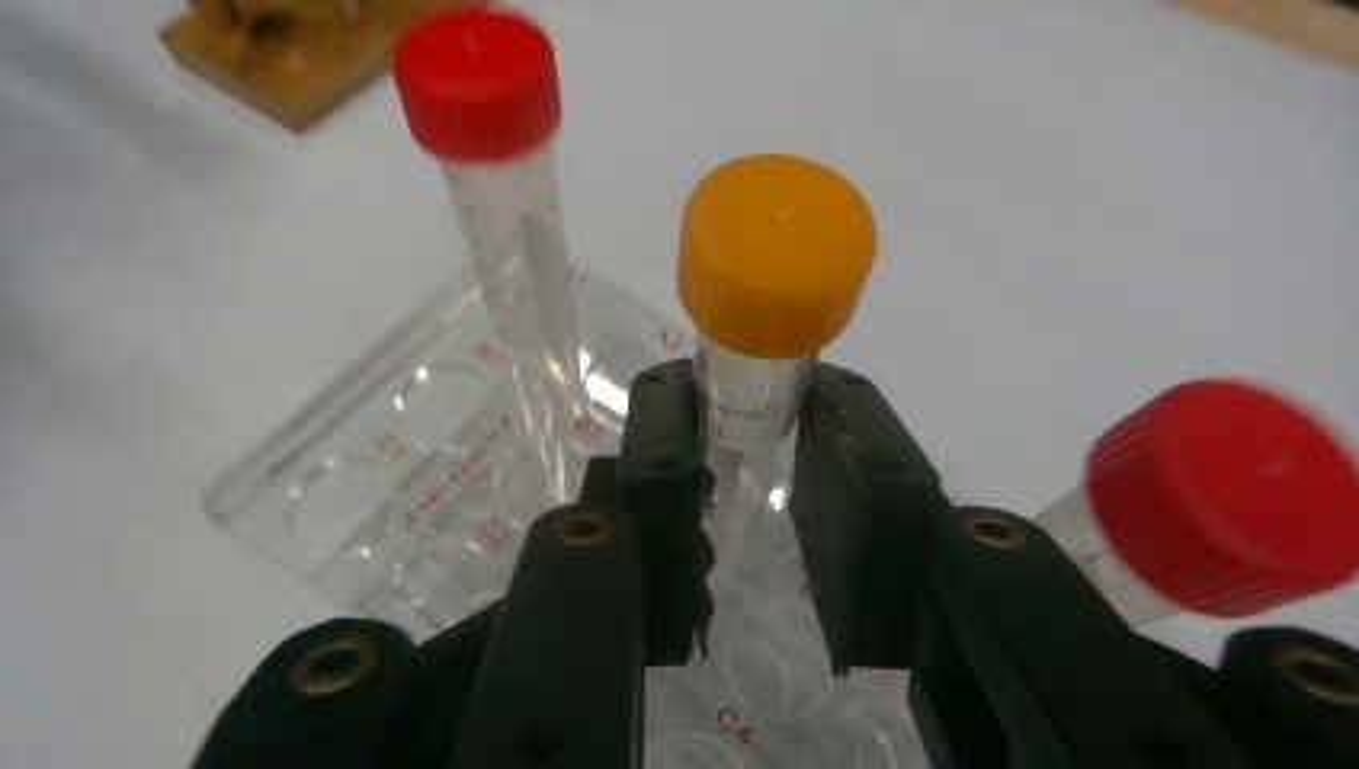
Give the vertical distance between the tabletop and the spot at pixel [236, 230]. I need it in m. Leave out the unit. 0.000
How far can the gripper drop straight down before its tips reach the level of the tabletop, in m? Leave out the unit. 0.082
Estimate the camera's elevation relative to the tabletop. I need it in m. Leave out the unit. 0.182
